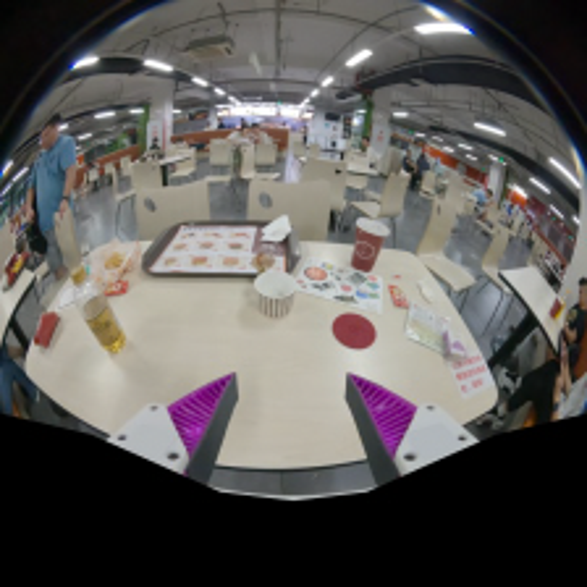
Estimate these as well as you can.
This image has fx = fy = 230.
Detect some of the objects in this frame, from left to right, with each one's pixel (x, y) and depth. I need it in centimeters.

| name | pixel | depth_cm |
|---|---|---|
| red packet | [119, 286] | 43.5 |
| beige chair | [158, 210] | 78.1 |
| beige chair | [187, 169] | 296.0 |
| beige chair | [265, 153] | 327.5 |
| striped paper cup | [276, 289] | 43.6 |
| white napkin | [279, 229] | 65.7 |
| brown serving tray | [289, 247] | 59.0 |
| beige chair | [305, 205] | 87.3 |
| beige chair | [315, 169] | 162.2 |
| red round coaster | [355, 331] | 42.6 |
| red paper cup | [370, 234] | 50.2 |
| beige chair | [391, 200] | 175.7 |
| red packet | [397, 294] | 52.6 |
| beige chair | [428, 184] | 354.5 |
| beige chair | [441, 221] | 127.4 |

